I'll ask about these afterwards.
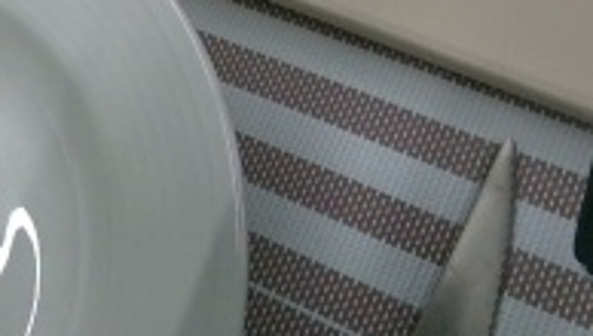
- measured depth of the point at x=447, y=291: 6.2 inches
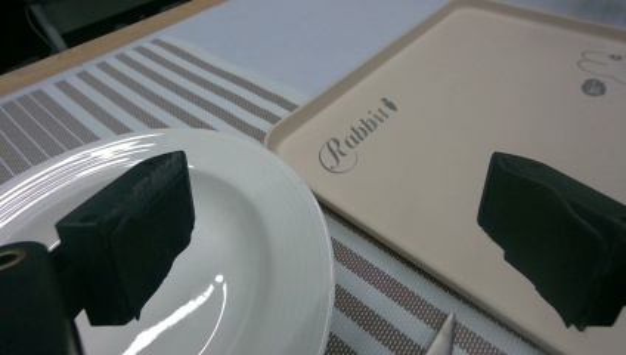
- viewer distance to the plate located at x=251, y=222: 7.3 inches
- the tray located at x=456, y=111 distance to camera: 11.0 inches
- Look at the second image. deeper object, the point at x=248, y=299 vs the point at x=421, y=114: the point at x=421, y=114
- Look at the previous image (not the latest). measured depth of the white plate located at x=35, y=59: 6.4 inches
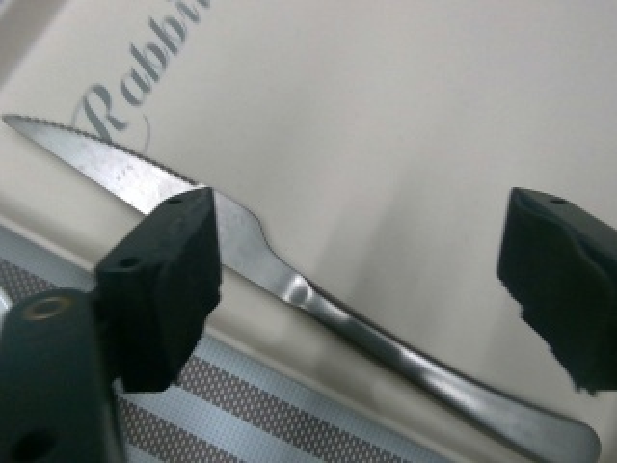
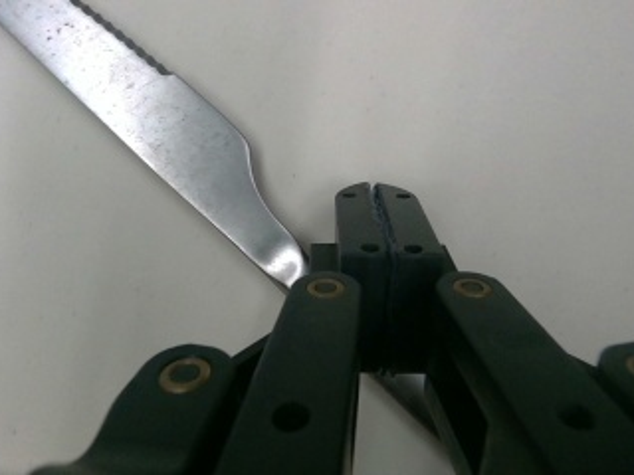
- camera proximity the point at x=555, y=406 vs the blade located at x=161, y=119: the point at x=555, y=406
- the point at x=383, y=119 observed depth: 4.3 inches
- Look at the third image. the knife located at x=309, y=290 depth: 5.8 inches
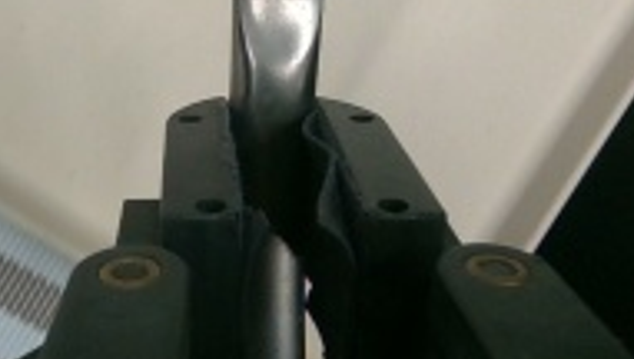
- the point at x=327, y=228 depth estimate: 3.4 inches
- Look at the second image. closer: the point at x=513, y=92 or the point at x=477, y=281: the point at x=477, y=281
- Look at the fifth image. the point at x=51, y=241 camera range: 6.3 inches
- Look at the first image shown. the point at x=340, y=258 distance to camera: 6.5 inches
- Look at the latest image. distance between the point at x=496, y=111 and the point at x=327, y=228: 4.9 inches
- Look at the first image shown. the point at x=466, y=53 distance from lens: 6.8 inches
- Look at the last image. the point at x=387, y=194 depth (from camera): 3.4 inches
